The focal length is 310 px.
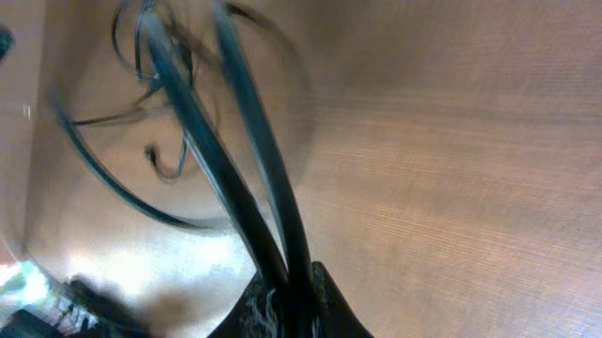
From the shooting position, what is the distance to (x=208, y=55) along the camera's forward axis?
410 millimetres

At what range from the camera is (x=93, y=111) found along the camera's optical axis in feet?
2.02

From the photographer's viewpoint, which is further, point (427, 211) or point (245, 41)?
point (245, 41)

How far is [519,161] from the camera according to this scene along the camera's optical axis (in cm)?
20.7

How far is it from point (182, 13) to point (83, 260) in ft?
1.65

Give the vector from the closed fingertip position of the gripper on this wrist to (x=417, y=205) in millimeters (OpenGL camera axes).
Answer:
(95, 5, -149)

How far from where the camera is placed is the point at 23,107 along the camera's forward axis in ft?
2.65

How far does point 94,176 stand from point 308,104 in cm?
50.2

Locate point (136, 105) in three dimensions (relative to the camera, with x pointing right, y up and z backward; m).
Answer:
(-0.272, 0.105, -0.511)

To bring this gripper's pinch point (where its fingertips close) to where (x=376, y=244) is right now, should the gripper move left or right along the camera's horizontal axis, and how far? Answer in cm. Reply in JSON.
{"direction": "right", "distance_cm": 6.7}

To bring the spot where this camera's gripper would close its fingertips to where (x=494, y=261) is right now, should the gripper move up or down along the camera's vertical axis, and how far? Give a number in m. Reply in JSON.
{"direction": "down", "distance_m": 0.031}

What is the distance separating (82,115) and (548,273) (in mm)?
789

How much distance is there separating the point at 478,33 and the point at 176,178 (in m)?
0.39

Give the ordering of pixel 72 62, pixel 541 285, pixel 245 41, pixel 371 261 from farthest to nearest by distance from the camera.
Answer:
pixel 72 62
pixel 245 41
pixel 371 261
pixel 541 285

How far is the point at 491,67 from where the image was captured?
0.725 feet

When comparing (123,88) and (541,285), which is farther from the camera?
(123,88)

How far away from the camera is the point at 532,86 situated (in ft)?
0.68

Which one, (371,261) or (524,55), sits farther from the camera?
(371,261)

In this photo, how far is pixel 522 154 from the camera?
0.21 metres

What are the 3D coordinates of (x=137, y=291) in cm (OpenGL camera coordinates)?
(-25.1, -19.4, -47.4)

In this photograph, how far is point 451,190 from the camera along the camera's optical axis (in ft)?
0.76

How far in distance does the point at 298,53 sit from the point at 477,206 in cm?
22.3

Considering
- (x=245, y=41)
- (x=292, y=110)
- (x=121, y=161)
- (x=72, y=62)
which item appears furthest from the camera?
(x=72, y=62)

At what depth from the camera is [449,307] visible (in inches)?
8.87

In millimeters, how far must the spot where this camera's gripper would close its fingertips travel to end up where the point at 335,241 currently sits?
195

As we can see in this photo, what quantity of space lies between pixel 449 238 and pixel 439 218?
0.054ft

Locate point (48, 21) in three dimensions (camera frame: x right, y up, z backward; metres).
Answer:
(-0.640, 0.376, -0.775)
